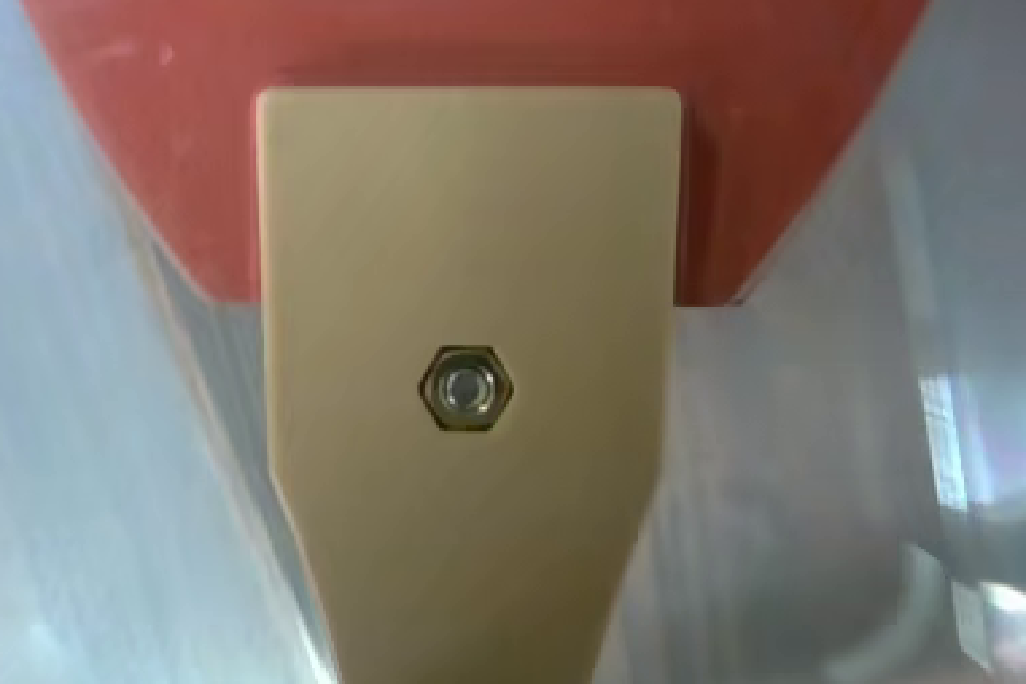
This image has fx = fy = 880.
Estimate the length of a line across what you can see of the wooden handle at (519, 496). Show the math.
Real size ≈ 3.0 cm
Endpoints: (284, 496), (647, 496)
Size in pixels = 647 - 284 = 363 px
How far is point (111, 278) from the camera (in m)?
0.20
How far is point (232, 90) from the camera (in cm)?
6.8
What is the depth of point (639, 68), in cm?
6.6
